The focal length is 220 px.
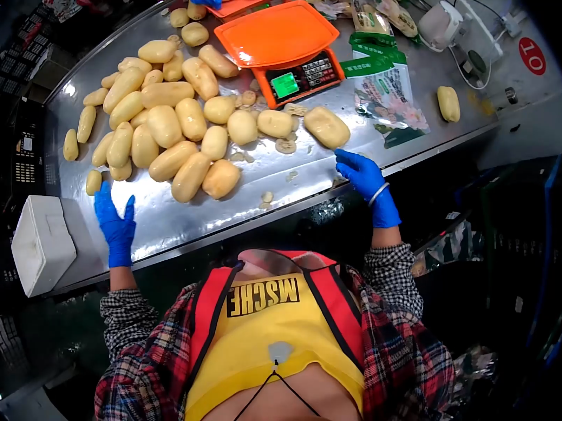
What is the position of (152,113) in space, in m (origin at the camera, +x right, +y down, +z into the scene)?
(-0.316, -0.246, 0.431)

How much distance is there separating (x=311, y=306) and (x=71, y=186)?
3.162 ft

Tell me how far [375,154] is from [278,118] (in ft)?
0.924

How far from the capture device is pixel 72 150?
51.5cm

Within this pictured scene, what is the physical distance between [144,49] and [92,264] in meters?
0.839

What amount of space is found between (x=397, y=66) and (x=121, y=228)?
0.906 metres

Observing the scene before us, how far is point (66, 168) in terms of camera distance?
0.553 m

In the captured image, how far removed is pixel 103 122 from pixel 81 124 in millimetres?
96

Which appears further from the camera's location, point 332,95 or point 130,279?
point 332,95

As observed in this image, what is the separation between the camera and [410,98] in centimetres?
52.7

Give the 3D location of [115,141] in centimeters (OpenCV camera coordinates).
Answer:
(-42.9, -18.4, 42.3)

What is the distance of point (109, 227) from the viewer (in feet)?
1.125

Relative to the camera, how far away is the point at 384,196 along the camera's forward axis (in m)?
0.369

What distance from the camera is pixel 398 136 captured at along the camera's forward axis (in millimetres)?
539

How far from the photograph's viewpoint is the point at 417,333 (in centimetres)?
17.4

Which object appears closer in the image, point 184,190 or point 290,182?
point 184,190

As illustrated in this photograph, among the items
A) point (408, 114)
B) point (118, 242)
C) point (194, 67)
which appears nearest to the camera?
point (118, 242)

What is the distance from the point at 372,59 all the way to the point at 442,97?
0.267 metres

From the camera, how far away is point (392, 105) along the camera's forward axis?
0.530m

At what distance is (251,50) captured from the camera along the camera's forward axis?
427mm

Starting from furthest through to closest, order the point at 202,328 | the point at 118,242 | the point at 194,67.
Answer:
the point at 194,67
the point at 118,242
the point at 202,328

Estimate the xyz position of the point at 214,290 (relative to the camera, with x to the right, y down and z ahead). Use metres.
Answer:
(-0.067, 0.083, 0.206)

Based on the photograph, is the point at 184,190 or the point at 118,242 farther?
the point at 184,190
